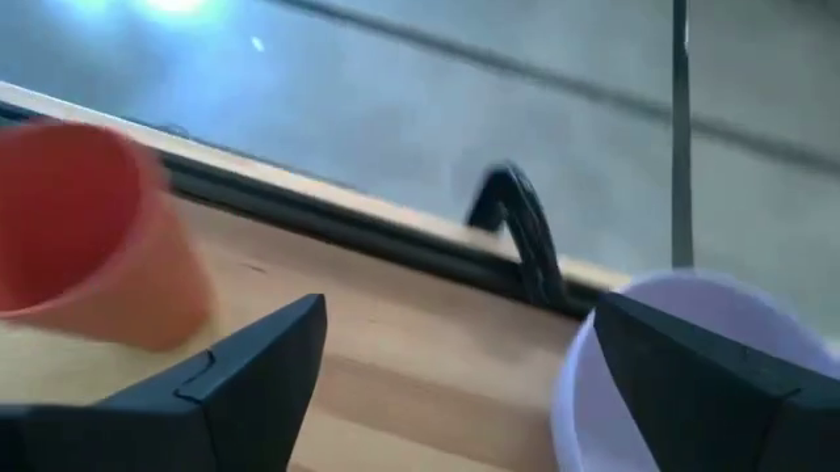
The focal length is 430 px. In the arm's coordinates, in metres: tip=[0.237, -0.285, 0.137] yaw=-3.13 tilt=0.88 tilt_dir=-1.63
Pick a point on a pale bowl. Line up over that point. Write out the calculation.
Pale bowl: pixel (609, 425)
Spot straight below the gripper: (428, 399)
Gap right in the picture: about 0.100 m
Gap up in the picture: about -0.013 m
Picture right, in the arm's axes = (cos(yaw), sin(yaw)) = (cos(-3.13), sin(-3.13)) = (-1.000, -0.012)
Picture up, in the arm's axes = (-sin(yaw), cos(yaw)) = (0.012, -1.000)
Move = gap right * picture right + gap up * picture up = 0.100 * (-1.000, -0.012) + (-0.013) * (0.012, -1.000) = (-0.100, 0.012) m
Target = tip + move = (0.237, -0.285) + (-0.100, 0.012) = (0.137, -0.273) m
Distance to move = sqrt((-0.100)^2 + 0.012^2) = 0.101 m
Lined up to begin with (within 0.02 m)? 0.101 >= 0.02, so no
